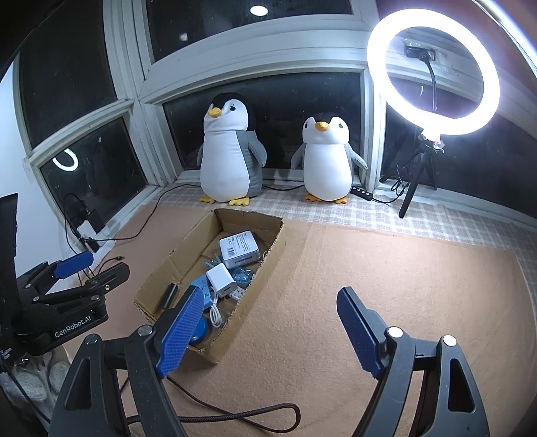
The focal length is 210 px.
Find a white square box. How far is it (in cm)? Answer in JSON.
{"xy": [239, 249], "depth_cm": 36.6}
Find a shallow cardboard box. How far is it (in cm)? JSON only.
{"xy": [268, 255], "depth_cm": 31.3}
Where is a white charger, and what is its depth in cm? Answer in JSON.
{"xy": [220, 280], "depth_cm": 32.1}
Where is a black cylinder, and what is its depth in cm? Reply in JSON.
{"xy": [169, 295], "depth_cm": 32.7}
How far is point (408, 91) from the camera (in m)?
0.26
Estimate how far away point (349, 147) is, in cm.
41.7
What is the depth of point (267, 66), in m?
0.36
